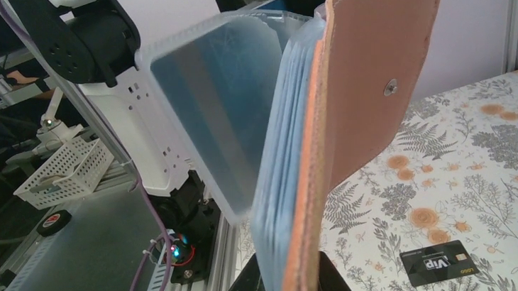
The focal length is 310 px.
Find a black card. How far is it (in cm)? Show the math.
Position in the image: (439, 262)
Edges: (405, 270), (469, 256)
Size in the image = sqrt((469 - 405)^2 + (270 - 256)^2) = 66 px
True size ≈ 8.5 cm
Depth = focal length * true size / size in the image = 310 * 8.5 / 66 = 39.9 cm
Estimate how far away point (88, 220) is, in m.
0.774
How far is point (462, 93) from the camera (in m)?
0.704
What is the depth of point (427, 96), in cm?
77.8
